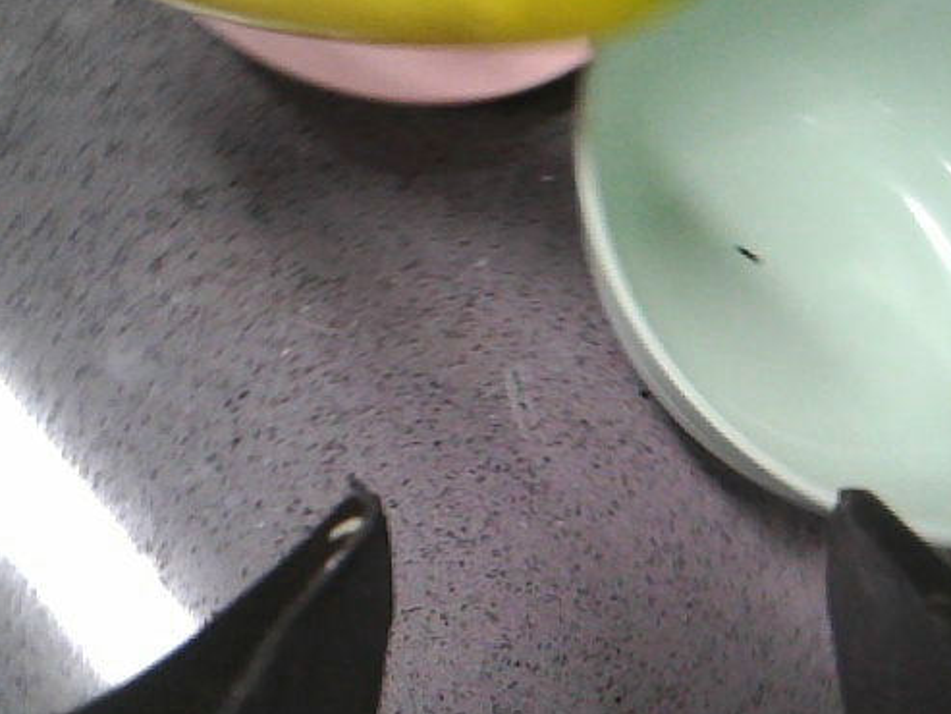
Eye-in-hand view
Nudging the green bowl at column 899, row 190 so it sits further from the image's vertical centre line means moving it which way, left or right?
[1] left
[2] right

2

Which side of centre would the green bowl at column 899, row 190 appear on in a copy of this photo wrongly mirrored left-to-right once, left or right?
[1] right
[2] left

2

